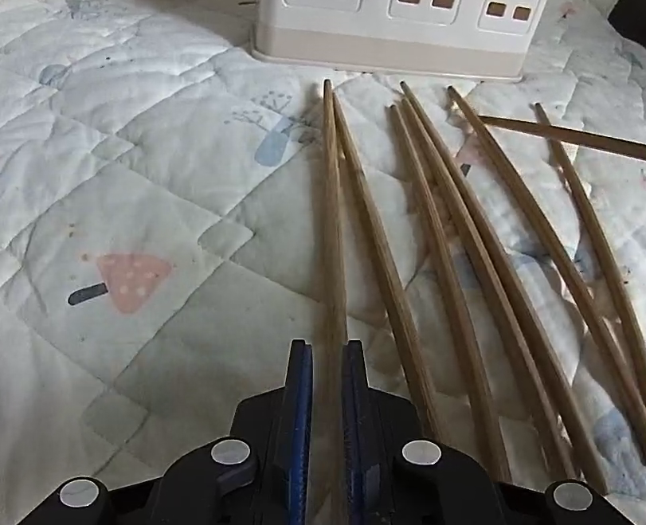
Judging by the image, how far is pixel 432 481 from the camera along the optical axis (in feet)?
0.24

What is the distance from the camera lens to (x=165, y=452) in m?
0.13

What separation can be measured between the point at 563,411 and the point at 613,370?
0.03 meters

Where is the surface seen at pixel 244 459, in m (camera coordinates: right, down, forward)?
(-0.013, 0.034, 0.079)

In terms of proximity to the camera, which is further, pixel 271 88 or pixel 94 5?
pixel 94 5

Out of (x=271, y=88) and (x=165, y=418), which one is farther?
(x=271, y=88)

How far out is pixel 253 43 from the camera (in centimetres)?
28.5

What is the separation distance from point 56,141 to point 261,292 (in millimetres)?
130

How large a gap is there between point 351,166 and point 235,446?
0.16 meters

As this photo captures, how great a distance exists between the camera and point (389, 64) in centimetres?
28.7

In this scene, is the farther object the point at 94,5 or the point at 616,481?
the point at 94,5

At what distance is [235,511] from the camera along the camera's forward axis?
0.07 meters

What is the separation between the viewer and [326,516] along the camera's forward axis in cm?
12.6

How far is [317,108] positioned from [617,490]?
0.22 metres

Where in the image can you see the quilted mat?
(7,209)

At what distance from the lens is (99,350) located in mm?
146

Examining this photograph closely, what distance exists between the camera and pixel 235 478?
76 mm

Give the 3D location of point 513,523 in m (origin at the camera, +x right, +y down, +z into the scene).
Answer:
(0.030, 0.043, 0.067)
